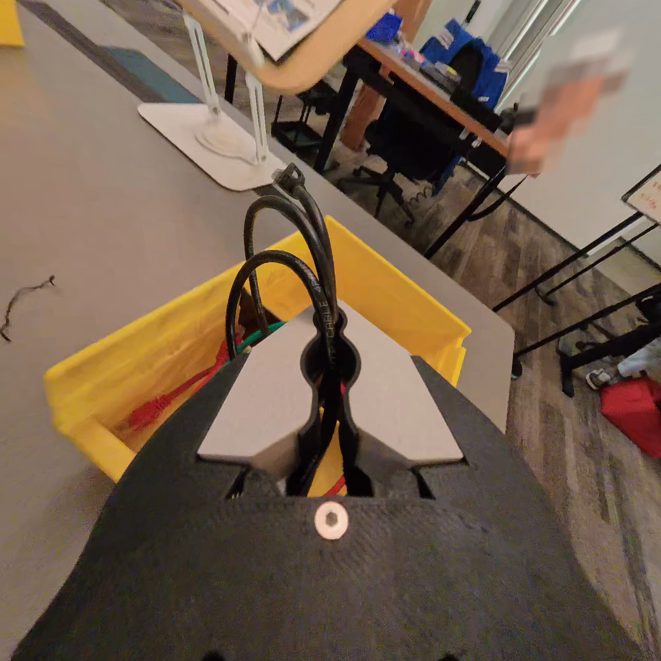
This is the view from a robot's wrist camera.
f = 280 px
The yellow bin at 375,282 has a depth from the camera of 0.33 meters.
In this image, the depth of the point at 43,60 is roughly 0.42 meters.
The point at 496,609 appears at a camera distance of 0.04 meters.
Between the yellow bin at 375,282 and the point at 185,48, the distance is 3.25 meters.
